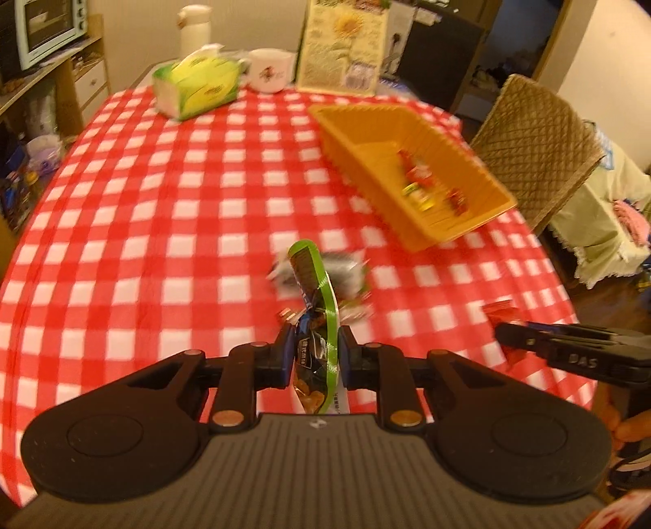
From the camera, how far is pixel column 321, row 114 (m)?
0.412

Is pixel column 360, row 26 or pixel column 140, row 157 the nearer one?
pixel column 140, row 157

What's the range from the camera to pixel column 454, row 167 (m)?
0.443

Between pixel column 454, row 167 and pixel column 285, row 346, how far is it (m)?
0.445

